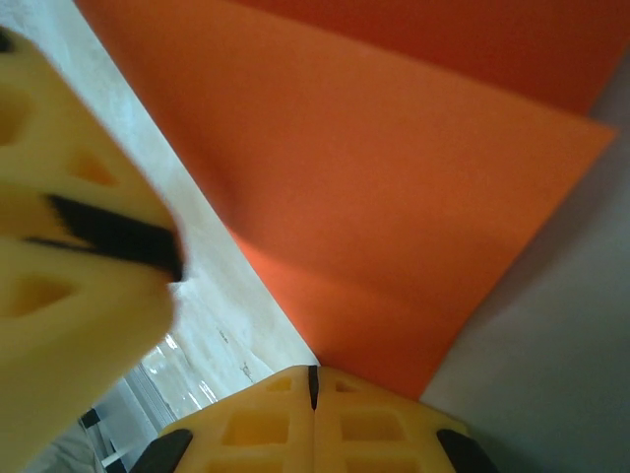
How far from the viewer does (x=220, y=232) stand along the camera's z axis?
0.106 metres

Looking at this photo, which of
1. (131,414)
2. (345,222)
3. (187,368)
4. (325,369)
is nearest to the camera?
(345,222)

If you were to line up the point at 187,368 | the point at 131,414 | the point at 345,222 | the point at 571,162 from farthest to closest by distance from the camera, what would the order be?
the point at 131,414 → the point at 187,368 → the point at 345,222 → the point at 571,162

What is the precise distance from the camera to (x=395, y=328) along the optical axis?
0.220ft

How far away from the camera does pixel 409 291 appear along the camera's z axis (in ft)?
0.201

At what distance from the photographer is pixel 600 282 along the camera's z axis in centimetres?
4.3

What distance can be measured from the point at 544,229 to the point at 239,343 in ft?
0.326

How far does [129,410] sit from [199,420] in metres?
0.361

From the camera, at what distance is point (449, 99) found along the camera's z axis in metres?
0.046

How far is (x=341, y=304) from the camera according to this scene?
7.5 centimetres

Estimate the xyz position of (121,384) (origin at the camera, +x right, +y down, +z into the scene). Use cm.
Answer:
(-17.4, 12.9, 34.4)

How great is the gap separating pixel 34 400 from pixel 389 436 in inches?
2.19

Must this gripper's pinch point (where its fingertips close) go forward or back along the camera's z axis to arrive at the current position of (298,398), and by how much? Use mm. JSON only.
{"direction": "back", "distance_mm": 19}

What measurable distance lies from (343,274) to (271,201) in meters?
0.020

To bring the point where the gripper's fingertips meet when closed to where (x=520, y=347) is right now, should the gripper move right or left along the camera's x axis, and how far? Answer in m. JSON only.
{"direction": "right", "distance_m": 0.027}

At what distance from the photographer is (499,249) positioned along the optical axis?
1.93 inches

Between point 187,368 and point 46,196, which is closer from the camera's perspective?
point 46,196

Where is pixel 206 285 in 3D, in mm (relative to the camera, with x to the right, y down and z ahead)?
(-36, 15, 127)

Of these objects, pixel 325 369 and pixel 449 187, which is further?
pixel 325 369

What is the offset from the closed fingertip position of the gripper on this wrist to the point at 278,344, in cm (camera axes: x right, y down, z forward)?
(-1.1, -0.7, 1.1)

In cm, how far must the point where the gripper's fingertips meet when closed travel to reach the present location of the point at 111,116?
11.9

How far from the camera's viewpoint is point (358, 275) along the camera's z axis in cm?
6.8

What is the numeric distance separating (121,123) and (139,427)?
0.327 meters

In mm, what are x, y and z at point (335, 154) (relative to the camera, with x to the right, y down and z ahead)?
(3, -14, 61)

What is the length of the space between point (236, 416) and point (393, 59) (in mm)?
63

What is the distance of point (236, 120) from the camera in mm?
74

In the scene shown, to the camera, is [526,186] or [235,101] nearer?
[526,186]
